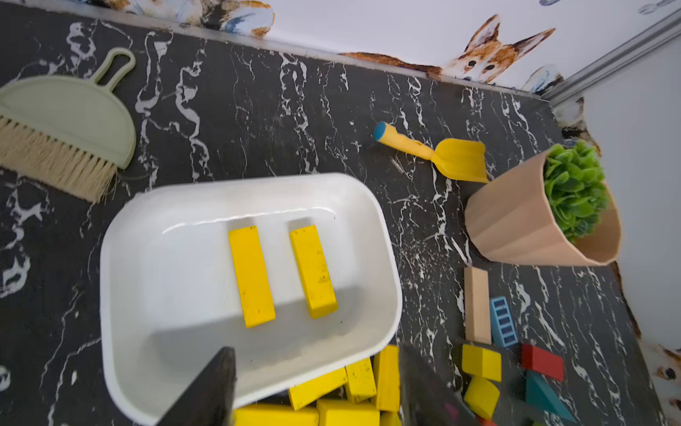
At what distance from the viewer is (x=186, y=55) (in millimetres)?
305

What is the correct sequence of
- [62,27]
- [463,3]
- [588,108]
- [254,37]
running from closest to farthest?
[62,27]
[254,37]
[463,3]
[588,108]

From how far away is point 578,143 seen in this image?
33.3cm

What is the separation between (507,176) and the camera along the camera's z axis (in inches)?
14.37

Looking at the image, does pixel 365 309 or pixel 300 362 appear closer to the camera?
pixel 300 362

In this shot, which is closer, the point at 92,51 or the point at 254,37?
the point at 92,51

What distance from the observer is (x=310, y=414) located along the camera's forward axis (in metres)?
0.255

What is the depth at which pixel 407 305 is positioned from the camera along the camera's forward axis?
0.343 meters

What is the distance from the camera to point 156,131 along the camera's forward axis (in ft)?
0.891

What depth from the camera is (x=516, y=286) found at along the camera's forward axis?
428mm

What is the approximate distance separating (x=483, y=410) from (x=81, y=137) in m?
0.503

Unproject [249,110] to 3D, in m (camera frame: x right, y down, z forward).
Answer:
(-0.114, -0.119, 0.321)

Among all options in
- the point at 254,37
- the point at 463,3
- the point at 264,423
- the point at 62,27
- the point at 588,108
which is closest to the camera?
the point at 264,423

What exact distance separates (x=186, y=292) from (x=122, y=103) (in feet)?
0.642

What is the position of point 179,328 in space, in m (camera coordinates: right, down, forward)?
(-0.150, 0.099, 0.235)

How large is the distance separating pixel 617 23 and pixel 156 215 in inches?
28.96

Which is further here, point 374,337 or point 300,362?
point 374,337

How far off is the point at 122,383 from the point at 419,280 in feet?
1.031

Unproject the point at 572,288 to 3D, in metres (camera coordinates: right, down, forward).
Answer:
(0.384, 0.118, 0.480)

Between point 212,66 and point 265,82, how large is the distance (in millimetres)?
66

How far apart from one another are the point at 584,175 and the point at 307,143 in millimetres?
311

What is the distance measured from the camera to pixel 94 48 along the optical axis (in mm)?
265

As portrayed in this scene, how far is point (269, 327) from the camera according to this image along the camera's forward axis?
0.267m
